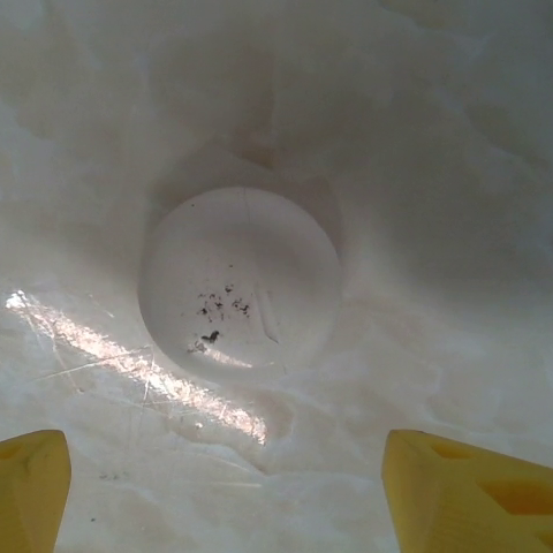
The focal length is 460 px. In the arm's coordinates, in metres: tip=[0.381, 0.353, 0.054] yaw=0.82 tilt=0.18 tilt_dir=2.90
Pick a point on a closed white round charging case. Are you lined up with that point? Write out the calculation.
Closed white round charging case: pixel (241, 282)
Going straight down, the gripper lands at: (237, 363)
Gap right in the image ≈ 0.002 m
Gap up in the image ≈ 0.030 m
Image right, in the arm's axes = (cos(yaw), sin(yaw)) = (cos(0.82), sin(0.82)) = (0.682, 0.731)
Image up, in the arm's axes = (-sin(yaw), cos(yaw)) = (-0.731, 0.682)
Move = gap right × image right + gap up × image up = 0.002 × (0.682, 0.731) + 0.030 × (-0.731, 0.682) = (-0.021, 0.022) m
Target = tip + move = (0.381, 0.353) + (-0.021, 0.022) = (0.360, 0.375) m
Length of the move = √((-0.021)² + 0.022²) = 0.030 m
Lined up (within 0.02 m)? 0.030 ≥ 0.02, so no
